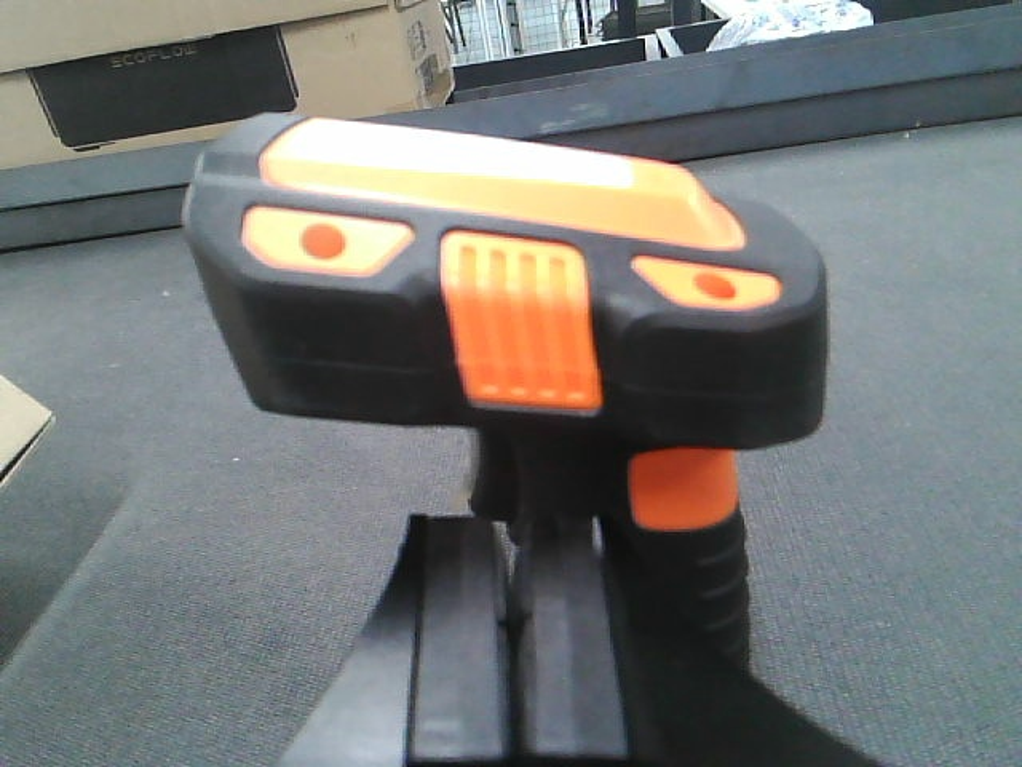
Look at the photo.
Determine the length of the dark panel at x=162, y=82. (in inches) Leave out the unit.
9.3
